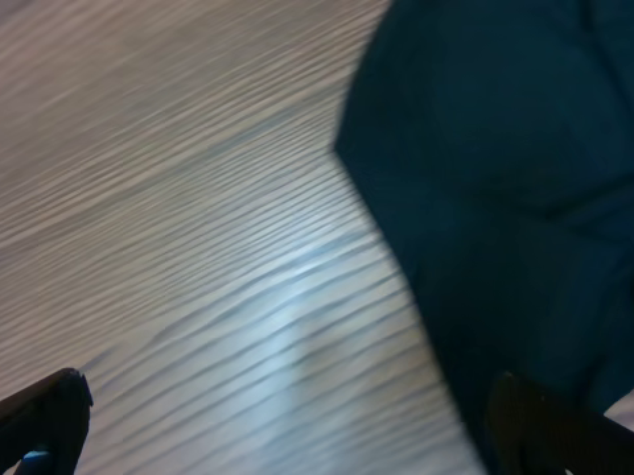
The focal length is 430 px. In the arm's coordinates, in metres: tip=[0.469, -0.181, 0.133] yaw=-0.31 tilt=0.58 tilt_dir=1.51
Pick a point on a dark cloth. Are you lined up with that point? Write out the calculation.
Dark cloth: at (525, 145)
Spot straight below the gripper: (330, 333)
Offset right in the picture ≈ 0.105 m
Offset up in the picture ≈ 0.100 m
Picture right, in the arm's axes = (cos(yaw), sin(yaw)) = (cos(-0.31), sin(-0.31)) = (0.952, -0.305)
Picture up, in the arm's axes = (-sin(yaw), cos(yaw)) = (0.305, 0.952)
Move = offset right * picture right + offset up * picture up = 0.105 * (0.952, -0.305) + 0.100 * (0.305, 0.952) = (0.130, 0.063) m
Goal = tip + move = (0.469, -0.181) + (0.130, 0.063) = (0.599, -0.118) m
Length of the move = sqrt(0.130^2 + 0.063^2) = 0.144 m
Lined up (within 0.02 m)? 0.144 >= 0.02, so no
